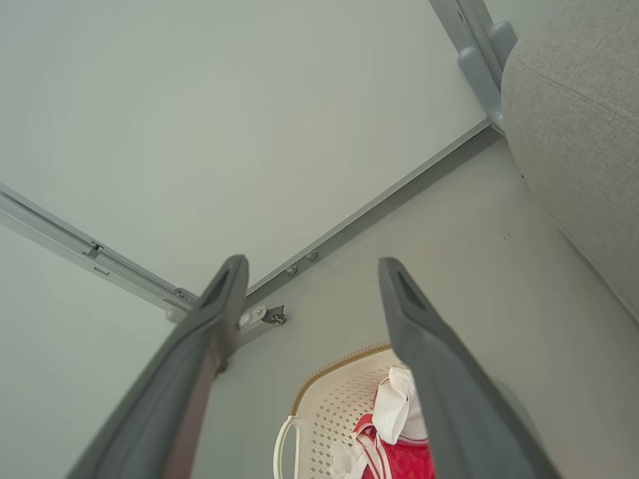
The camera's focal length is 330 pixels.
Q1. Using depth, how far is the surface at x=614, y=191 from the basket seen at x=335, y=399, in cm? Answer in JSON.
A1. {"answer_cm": 45.3}

